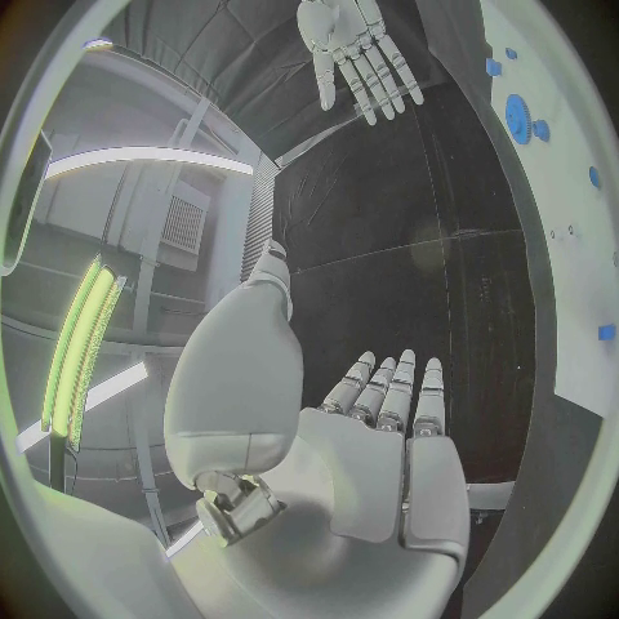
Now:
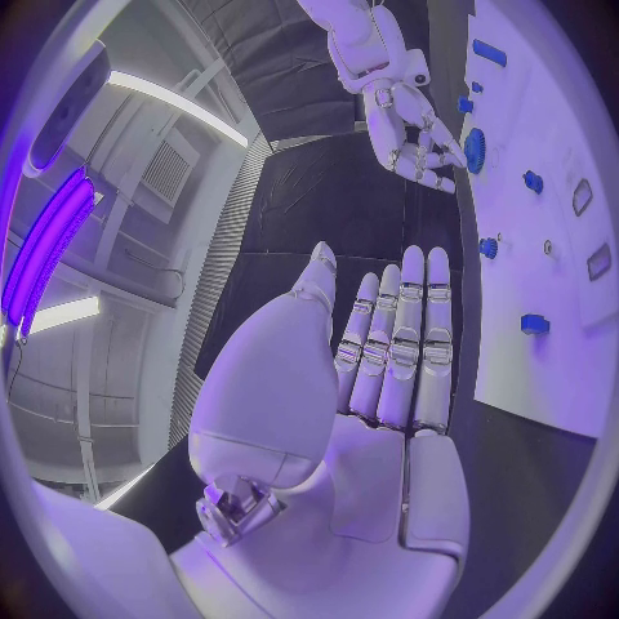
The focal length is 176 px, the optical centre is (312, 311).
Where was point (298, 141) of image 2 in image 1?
[302, 148]
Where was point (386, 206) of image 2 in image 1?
[411, 186]
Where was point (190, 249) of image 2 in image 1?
[222, 288]
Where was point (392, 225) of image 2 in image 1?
[422, 203]
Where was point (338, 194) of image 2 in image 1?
[358, 188]
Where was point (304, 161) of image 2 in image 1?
[314, 167]
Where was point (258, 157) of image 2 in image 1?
[267, 179]
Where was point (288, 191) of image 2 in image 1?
[306, 202]
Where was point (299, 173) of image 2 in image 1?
[313, 180]
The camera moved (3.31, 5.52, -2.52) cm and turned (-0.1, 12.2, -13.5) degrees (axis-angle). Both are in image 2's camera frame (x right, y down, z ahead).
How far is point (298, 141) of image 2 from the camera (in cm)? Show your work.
Match in image 1: (302, 148)
Lens distortion: too large to triangulate
Depth by eye ≈ 121.8 cm
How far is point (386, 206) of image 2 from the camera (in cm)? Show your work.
Match in image 1: (411, 186)
Lens distortion: too large to triangulate
Depth by eye ≈ 75.9 cm
